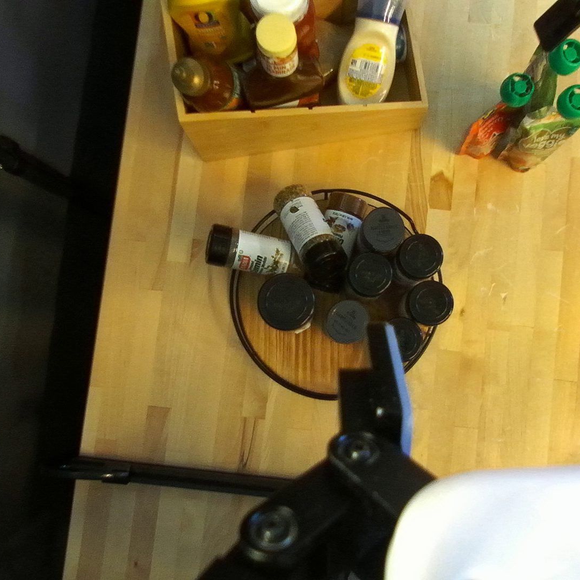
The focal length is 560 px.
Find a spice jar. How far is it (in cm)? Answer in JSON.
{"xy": [315, 242], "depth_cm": 57.1}
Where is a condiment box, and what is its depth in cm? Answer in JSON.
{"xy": [229, 133], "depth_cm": 62.3}
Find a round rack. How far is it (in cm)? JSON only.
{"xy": [301, 357], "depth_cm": 66.3}
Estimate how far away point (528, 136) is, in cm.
59.4
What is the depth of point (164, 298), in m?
0.68
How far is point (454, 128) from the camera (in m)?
0.70
